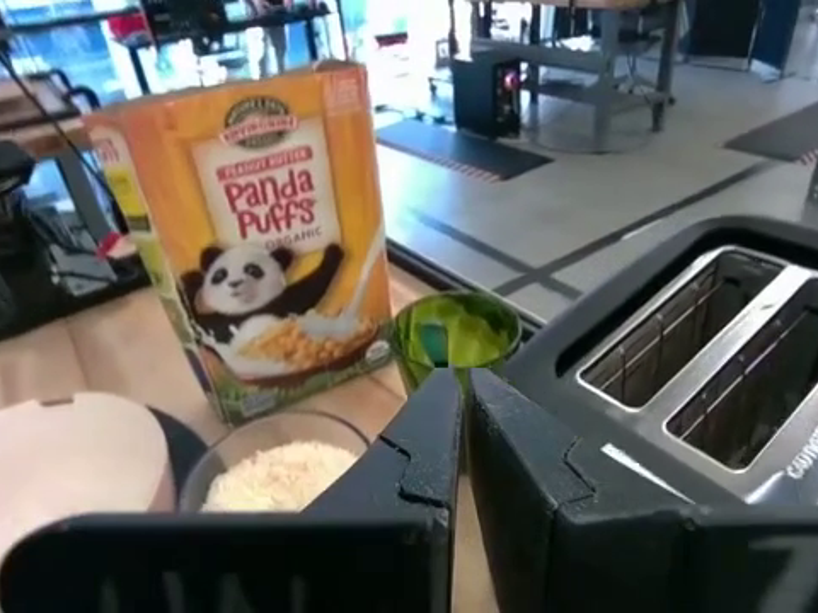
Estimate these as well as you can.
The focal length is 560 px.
What distance lies between the toaster seen at [762, 375] and the tips of the gripper, in inches? Digits only. 8.3
